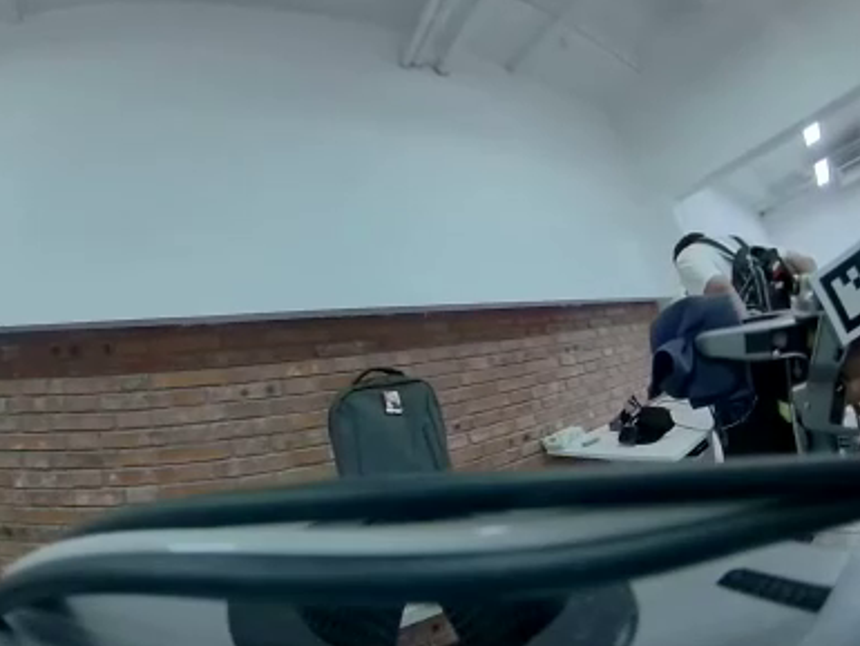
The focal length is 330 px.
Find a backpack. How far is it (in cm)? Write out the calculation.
Pixel: (385, 425)
Edges: (328, 425), (442, 418)
Size in the image = √((442 − 328)² + (425 − 418)²) = 114 px
Real size ≈ 28.0 cm
Distance = focal length × real size ÷ size in the image = 330 × 28.0 ÷ 114 = 81.1 cm
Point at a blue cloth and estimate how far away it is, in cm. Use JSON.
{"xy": [682, 374], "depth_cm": 26.4}
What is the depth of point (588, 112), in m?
2.118
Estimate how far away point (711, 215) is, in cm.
189.9
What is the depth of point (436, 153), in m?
1.366
